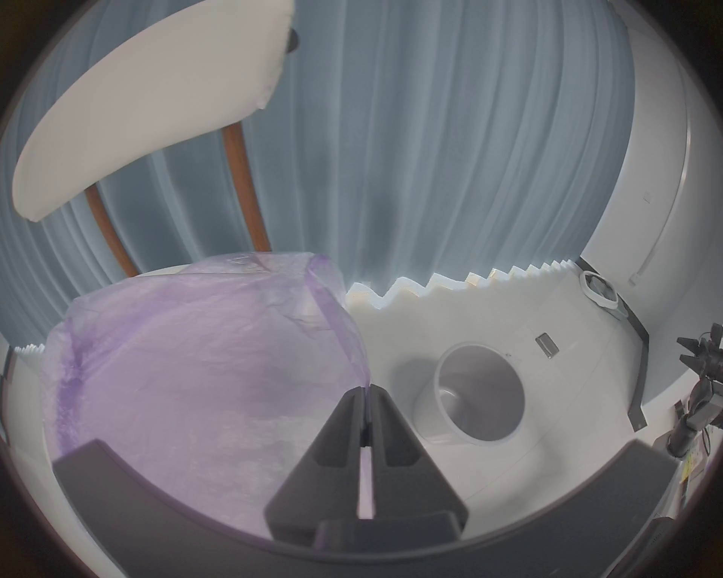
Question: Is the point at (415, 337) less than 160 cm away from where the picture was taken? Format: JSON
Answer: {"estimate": true}

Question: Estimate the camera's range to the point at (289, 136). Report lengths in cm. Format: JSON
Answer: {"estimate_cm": 34.0}

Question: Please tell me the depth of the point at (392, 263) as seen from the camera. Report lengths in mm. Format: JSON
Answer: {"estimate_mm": 615}

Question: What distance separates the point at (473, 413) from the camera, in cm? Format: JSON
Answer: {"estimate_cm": 44.6}

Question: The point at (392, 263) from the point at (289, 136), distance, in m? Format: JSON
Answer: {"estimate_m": 0.449}

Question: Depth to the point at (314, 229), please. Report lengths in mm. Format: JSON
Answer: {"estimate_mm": 503}

